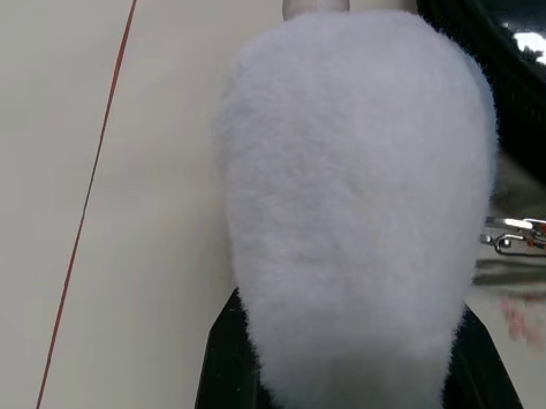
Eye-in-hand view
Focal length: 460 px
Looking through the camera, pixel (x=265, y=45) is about 3 inches away.
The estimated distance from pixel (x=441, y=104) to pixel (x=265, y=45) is 1 inch.
